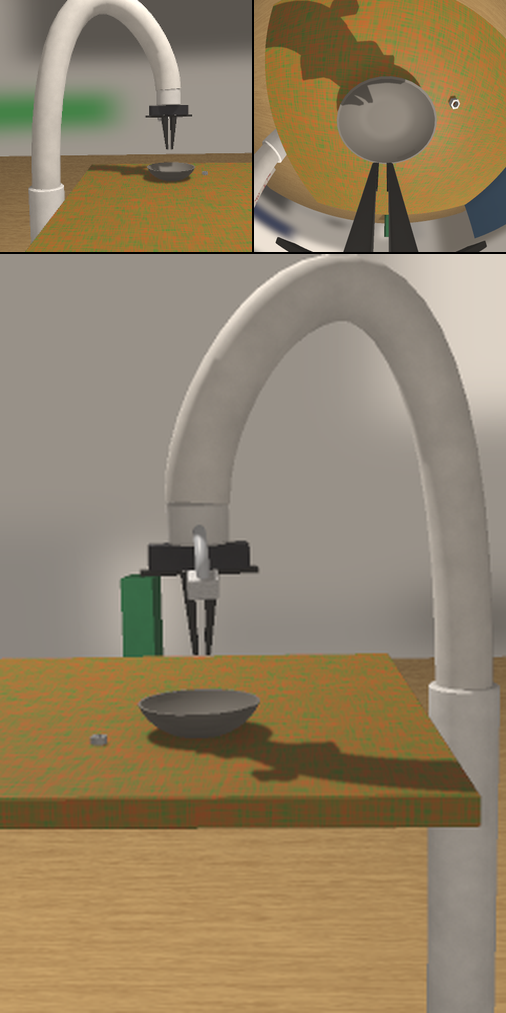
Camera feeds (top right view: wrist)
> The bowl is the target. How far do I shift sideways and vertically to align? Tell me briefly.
0.2 inches right and 0.4 inches up.
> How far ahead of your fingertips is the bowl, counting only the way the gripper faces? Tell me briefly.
It's 3.3 inches.
